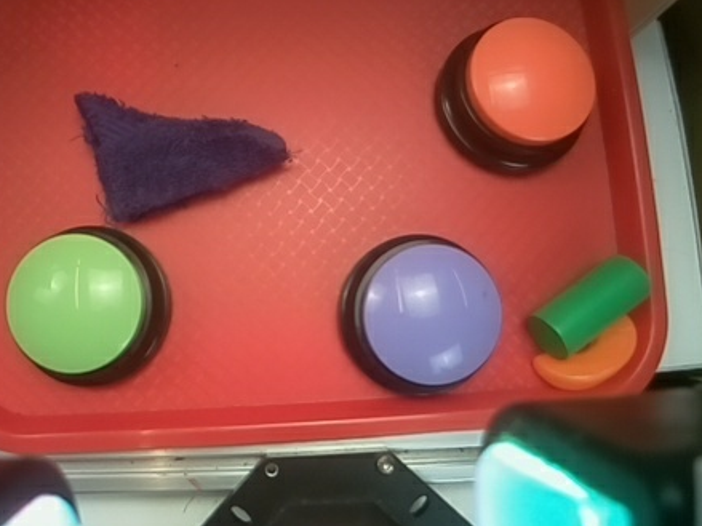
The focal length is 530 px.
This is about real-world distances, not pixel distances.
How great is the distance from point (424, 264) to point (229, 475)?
0.156 meters

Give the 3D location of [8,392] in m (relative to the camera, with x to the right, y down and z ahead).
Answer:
(-0.190, 0.071, 0.266)

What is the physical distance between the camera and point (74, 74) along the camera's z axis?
295mm

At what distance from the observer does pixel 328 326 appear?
0.296 meters

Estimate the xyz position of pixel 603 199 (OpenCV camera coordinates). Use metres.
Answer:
(0.151, -0.038, 0.331)

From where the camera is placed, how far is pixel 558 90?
0.299 m

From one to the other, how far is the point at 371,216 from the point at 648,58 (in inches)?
8.31

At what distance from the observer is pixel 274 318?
0.292 metres

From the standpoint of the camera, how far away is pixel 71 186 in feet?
0.938

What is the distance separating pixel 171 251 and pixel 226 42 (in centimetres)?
12.9

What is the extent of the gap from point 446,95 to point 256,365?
0.613 ft

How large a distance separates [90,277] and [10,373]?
8.3cm

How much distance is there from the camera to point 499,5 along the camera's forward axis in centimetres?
34.0

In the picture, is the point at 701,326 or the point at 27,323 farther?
the point at 701,326

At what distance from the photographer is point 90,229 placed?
271 mm

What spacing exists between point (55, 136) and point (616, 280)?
0.327m

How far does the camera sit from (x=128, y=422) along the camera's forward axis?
26.7 centimetres

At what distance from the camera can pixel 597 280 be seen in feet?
1.001

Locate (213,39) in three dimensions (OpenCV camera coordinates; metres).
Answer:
(-0.080, -0.133, 0.310)
